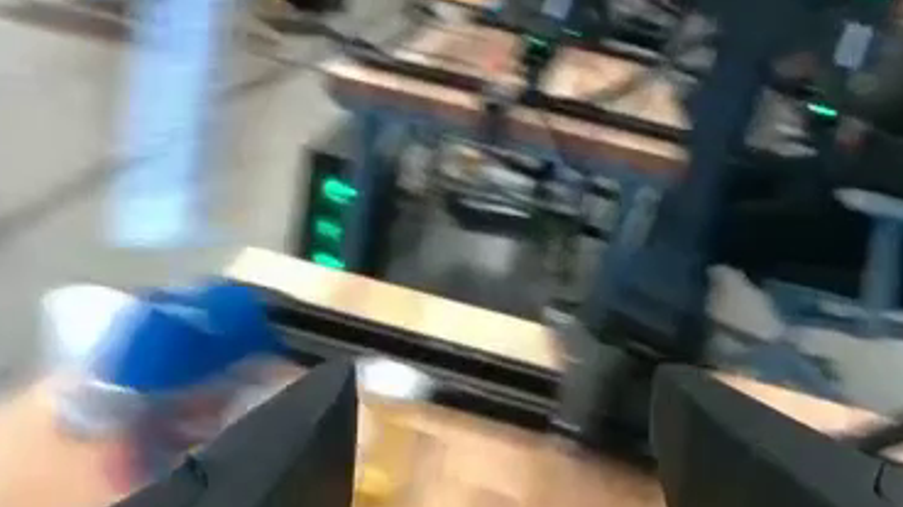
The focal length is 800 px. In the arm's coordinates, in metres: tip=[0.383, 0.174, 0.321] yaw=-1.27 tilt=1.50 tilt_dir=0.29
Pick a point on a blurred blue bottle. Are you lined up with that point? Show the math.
Blurred blue bottle: at (162, 341)
Where the gripper would land, going straight down: below the picture
Error right in the picture ≈ -0.099 m
Error up in the picture ≈ 0.164 m
Picture right, in the arm's axes = (cos(yaw), sin(yaw)) = (cos(-1.27), sin(-1.27)) = (0.296, -0.955)
Picture up, in the arm's axes = (-sin(yaw), cos(yaw)) = (0.955, 0.296)
Move = error right * picture right + error up * picture up = -0.099 * (0.296, -0.955) + 0.164 * (0.955, 0.296) = (0.127, 0.143) m
Target = tip + move = (0.383, 0.174) + (0.127, 0.143) = (0.510, 0.317) m
Distance to move = sqrt(0.127^2 + 0.143^2) = 0.191 m
Lined up (within 0.02 m)? 0.191 >= 0.02, so no
